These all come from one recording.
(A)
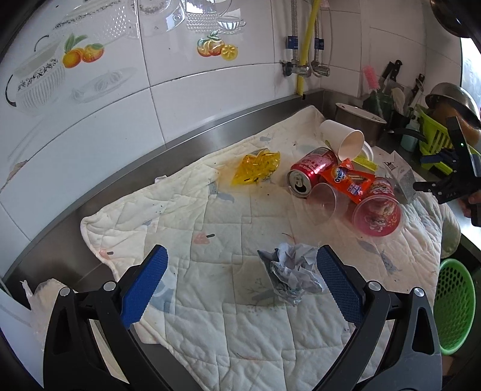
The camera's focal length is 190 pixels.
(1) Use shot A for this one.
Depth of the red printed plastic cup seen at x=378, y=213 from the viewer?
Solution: Approximately 0.283 m
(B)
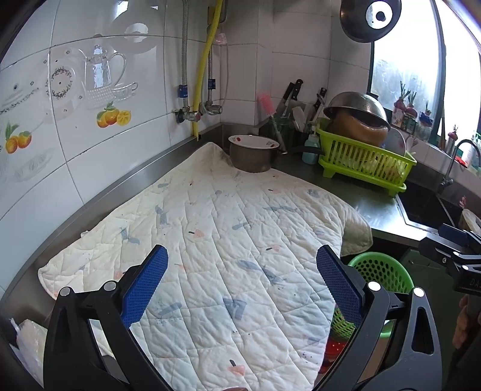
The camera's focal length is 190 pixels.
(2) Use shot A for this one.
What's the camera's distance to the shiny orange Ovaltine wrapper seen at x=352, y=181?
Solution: Approximately 0.275 m
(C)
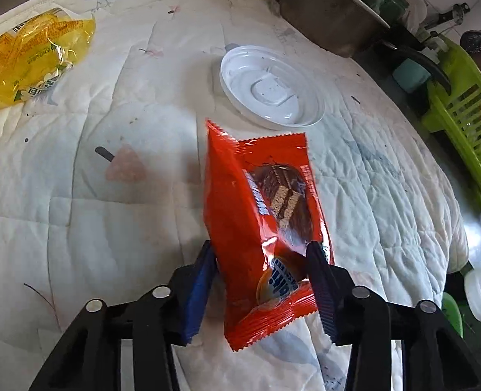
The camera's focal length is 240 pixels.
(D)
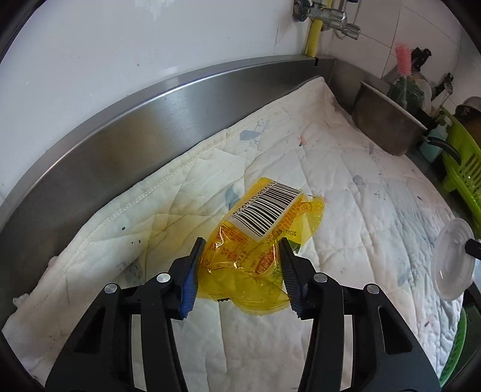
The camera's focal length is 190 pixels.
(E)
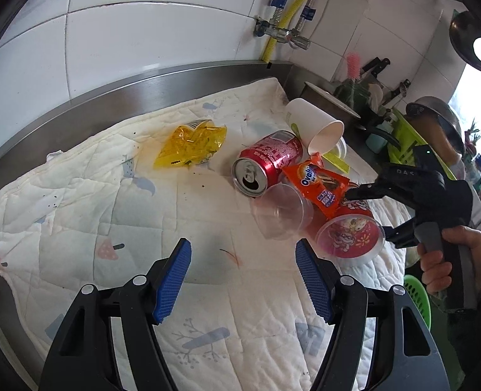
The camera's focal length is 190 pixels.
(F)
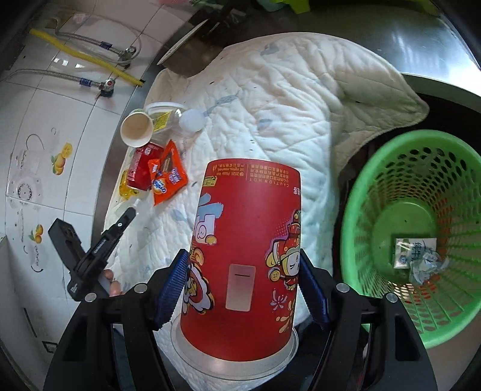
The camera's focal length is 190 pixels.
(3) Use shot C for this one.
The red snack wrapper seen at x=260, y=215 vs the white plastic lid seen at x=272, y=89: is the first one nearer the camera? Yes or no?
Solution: Yes
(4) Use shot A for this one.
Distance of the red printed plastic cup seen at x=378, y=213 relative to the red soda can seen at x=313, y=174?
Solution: Approximately 0.160 m
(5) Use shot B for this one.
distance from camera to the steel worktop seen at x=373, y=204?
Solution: Approximately 0.529 m
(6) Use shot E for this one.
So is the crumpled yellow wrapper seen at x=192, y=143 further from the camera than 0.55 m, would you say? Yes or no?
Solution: No
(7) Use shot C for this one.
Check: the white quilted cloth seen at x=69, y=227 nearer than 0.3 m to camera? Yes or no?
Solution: Yes
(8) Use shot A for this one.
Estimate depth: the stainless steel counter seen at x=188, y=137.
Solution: Approximately 0.310 m
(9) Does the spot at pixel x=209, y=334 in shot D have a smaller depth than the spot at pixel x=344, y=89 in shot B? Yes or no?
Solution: Yes
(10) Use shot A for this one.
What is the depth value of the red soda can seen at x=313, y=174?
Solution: Approximately 0.295 m
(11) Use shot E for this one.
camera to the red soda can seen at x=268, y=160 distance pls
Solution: Approximately 0.225 m
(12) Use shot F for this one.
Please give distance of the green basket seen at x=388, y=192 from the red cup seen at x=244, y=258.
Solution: Approximately 0.315 m
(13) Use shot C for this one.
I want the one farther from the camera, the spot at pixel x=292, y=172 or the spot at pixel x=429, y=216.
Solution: The spot at pixel x=429, y=216
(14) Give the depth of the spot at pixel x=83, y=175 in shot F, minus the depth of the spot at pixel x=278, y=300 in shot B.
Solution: 0.114 m
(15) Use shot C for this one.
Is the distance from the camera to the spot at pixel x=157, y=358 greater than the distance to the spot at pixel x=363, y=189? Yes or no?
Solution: No
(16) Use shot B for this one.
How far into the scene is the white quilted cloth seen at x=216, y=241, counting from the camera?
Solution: Approximately 0.398 m
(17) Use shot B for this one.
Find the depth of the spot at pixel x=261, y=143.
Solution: Approximately 0.715 m
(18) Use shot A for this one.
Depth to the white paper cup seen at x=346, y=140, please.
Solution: Approximately 0.310 m
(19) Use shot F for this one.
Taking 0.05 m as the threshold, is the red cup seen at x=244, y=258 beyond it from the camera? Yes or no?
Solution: Yes
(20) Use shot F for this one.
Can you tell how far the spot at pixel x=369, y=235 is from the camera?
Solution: Approximately 0.305 m
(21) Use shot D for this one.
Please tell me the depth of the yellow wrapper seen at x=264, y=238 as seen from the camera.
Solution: Approximately 0.107 m
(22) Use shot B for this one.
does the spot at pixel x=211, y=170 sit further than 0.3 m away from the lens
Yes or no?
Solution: Yes
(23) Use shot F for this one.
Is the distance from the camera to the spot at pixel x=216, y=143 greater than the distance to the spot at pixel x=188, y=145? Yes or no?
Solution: No
